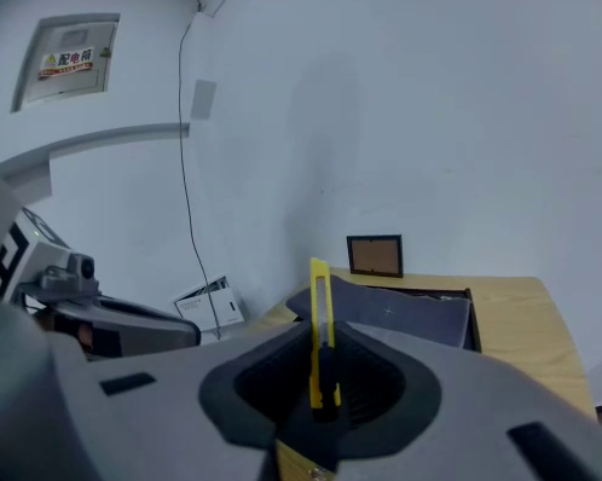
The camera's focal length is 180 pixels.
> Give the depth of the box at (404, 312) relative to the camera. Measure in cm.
21.2 cm.
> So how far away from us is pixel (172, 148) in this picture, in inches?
29.5 in.
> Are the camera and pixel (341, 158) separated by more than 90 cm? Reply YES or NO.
NO.
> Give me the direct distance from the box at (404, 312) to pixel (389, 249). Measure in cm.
23.8 cm.
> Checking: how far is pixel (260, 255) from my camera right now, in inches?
33.0 in.
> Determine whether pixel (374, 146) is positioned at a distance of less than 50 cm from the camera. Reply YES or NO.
YES.
